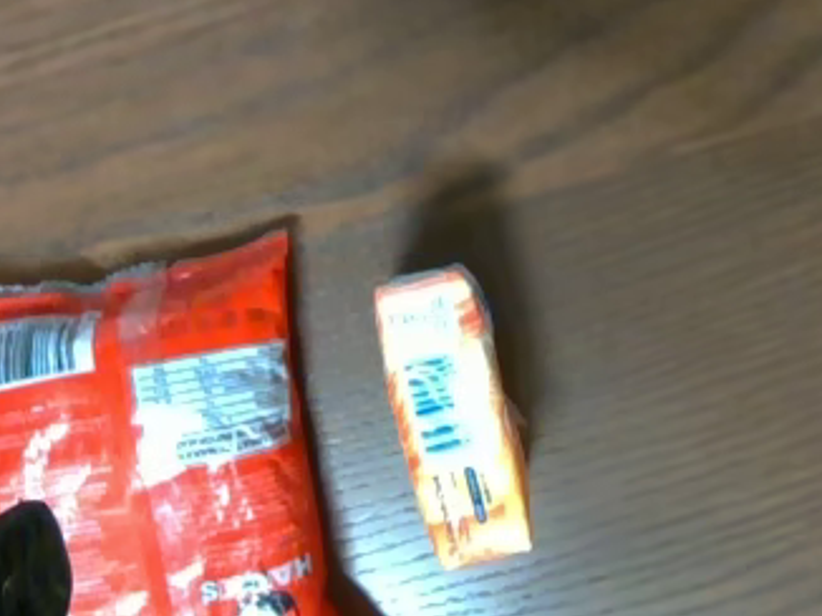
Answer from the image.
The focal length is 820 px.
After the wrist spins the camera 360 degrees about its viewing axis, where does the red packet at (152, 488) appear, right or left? left
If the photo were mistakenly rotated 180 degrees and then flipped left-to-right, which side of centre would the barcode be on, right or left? left
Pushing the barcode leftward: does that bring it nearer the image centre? no
